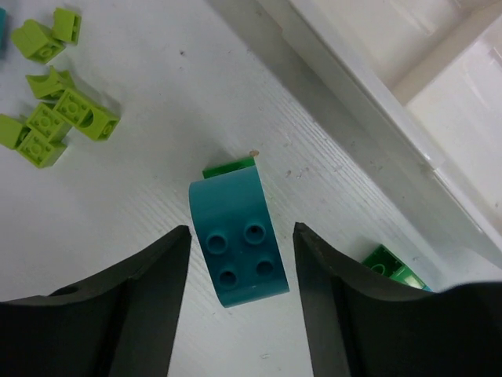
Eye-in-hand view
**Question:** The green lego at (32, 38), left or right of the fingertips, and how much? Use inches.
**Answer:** 4.3 in left

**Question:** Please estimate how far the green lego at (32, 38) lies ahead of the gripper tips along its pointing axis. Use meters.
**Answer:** 0.081 m

